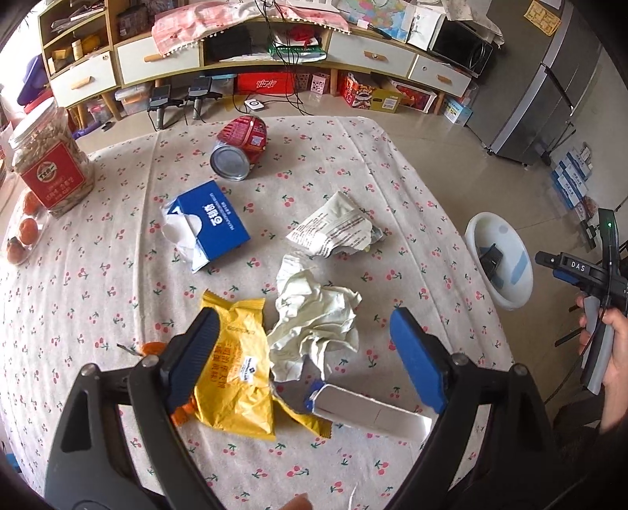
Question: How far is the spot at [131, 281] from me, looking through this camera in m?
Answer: 0.196

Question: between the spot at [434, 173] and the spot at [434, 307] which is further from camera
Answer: spot at [434, 173]

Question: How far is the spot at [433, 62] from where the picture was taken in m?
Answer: 0.878

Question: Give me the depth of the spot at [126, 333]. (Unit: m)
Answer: 0.171

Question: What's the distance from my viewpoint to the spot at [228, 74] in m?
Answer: 0.855

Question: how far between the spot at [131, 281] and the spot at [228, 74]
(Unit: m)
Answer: 1.065

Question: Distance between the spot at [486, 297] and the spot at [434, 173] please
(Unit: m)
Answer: 0.812

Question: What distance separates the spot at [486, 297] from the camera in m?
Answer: 0.258

